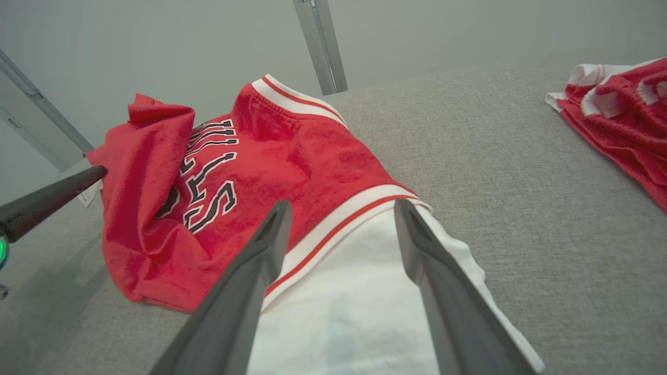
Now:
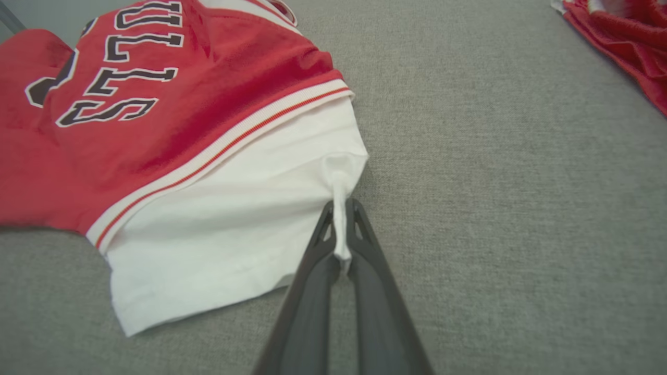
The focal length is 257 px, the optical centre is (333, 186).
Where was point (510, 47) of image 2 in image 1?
[514, 156]
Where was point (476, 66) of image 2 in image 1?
[485, 181]
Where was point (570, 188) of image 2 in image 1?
[597, 320]
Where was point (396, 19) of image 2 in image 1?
[403, 130]
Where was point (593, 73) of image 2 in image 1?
[599, 180]
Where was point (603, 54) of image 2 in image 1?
[606, 156]
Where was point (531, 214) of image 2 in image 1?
[563, 352]
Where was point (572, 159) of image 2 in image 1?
[594, 284]
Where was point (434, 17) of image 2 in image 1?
[438, 126]
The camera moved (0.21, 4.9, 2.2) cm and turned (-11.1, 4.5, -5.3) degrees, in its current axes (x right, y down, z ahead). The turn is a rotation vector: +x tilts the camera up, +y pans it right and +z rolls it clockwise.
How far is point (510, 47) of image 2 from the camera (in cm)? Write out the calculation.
Match in image 1: (514, 156)
Lens distortion: small
Corrected for the turn = (514, 156) rotated by (11.1, -4.5, 5.3) degrees = (495, 123)
Disparity in y = 123 − 47 = 76 px
Pixels from centre = 123 − 186 = -63 px
Depth = (focal length × move down − pixels from centre × move ahead) ÷ disparity = (257 × 4.9 − (-63) × 2.2) ÷ 76 = (1259.3 − (-138.6)) ÷ 76 = 1397.9 ÷ 76 = 18.4 cm
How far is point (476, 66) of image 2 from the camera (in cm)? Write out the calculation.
Match in image 1: (485, 181)
Lens distortion: small
Corrected for the turn = (485, 181) rotated by (11.1, -4.5, 5.3) degrees = (463, 145)
Disparity in y = 145 − 66 = 79 px
Pixels from centre = 145 − 186 = -41 px
Depth = (focal length × move down − pixels from centre × move ahead) ÷ disparity = (257 × 4.9 − (-41) × 2.2) ÷ 79 = (1259.3 − (-90.2)) ÷ 79 = 1349.5 ÷ 79 = 17.1 cm
